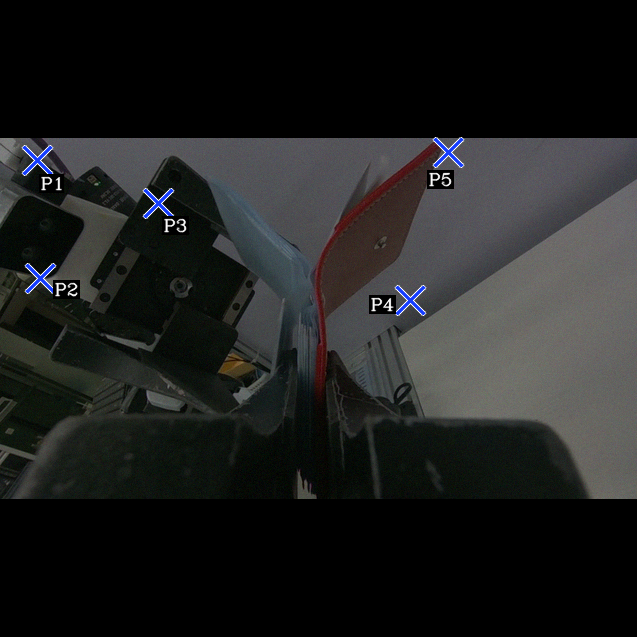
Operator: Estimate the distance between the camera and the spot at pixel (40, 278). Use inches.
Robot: 7.3
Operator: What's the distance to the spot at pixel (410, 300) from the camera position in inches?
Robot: 28.7
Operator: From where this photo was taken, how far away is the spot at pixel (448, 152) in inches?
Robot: 21.3
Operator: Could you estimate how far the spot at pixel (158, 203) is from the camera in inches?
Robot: 7.7
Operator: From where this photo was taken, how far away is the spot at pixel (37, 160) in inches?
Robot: 6.3
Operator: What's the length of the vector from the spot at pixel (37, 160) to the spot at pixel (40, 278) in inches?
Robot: 2.5
